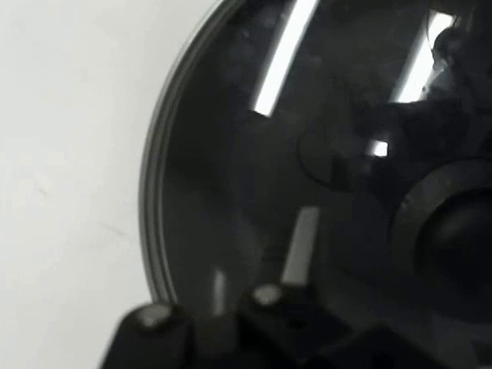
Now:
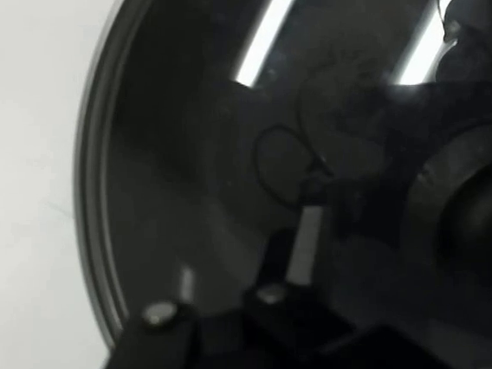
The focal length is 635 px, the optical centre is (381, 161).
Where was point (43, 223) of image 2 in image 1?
[97, 241]
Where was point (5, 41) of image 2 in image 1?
[57, 89]
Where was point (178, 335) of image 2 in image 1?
on the gripper
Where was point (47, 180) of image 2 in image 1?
[98, 204]
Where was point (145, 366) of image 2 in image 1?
on the gripper
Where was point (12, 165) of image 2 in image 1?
[68, 193]
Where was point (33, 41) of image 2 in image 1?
[81, 88]
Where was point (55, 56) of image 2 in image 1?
[99, 100]
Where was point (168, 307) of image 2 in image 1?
on the gripper
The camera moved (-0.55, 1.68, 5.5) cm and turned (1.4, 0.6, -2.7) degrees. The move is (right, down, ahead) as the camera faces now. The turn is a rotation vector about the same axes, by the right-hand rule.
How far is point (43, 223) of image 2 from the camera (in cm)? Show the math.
In image 1: (97, 241)
Lens distortion: small
Without the rotation = (97, 241) rotated by (-1.4, -0.6, 2.7) degrees = (84, 243)
Shift in x = 84 - 43 = 41 px
Pixels from centre = 84 - 381 = -297 px
Depth = (focal length * move right - pixels from centre * move ahead) / shift = (635 * (-0.55) - (-297) * 5.5) / 41 = (-349.25 - (-1633.5)) / 41 = 1284.25 / 41 = 31.3 cm
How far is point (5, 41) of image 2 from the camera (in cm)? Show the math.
In image 1: (57, 89)
Lens distortion: small
Without the rotation = (57, 89) rotated by (-1.4, -0.6, 2.7) degrees = (53, 89)
Shift in x = 53 - 5 = 48 px
Pixels from centre = 53 - 381 = -328 px
Depth = (focal length * move right - pixels from centre * move ahead) / shift = (635 * (-0.55) - (-328) * 5.5) / 48 = (-349.25 - (-1804)) / 48 = 1454.75 / 48 = 30.3 cm
